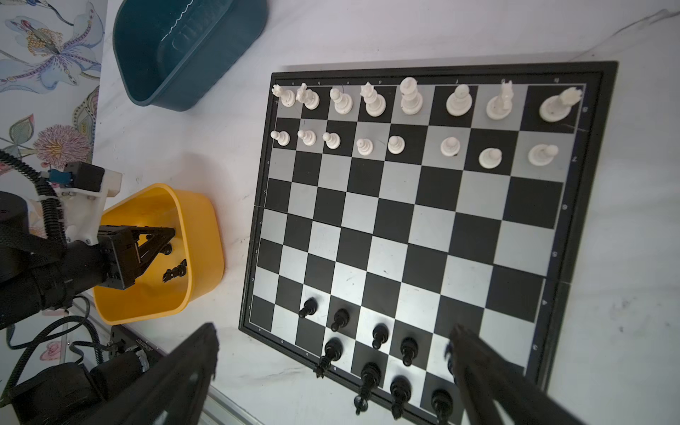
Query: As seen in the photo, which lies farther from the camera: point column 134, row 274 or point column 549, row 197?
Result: Point column 134, row 274, by depth.
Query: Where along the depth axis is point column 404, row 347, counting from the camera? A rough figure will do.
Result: About 227 millimetres.
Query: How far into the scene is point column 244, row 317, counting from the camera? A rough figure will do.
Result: 316 millimetres.
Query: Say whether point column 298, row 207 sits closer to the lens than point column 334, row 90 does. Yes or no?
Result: No.
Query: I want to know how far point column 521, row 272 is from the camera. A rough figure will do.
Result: Roughly 197 millimetres.
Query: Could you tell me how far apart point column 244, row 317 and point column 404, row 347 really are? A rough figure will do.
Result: Around 205 millimetres, point to point.
